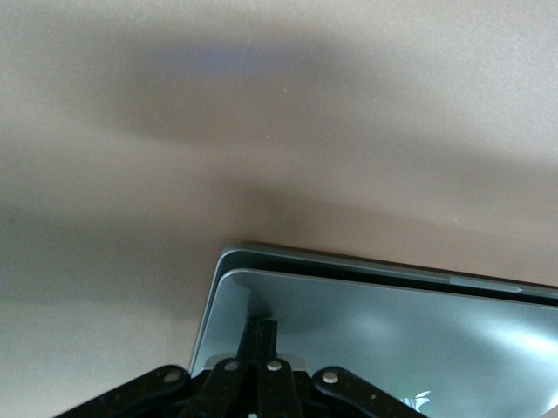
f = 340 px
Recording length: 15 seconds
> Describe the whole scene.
A plain, pale beige-grey surface with soft shadows fills most of the view. At the lower right is part of a smooth, shiny object with a rounded corner and bright reflections, and a black mechanical part with screws reaches in from the bottom edge.
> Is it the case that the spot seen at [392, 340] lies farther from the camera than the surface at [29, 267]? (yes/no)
Yes
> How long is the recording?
The recording is 15 seconds long.
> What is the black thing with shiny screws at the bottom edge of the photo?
Probably the robot's gripper
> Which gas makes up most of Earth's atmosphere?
Nitrogen
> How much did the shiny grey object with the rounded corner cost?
The photo can't show what it cost, so I can't tell.
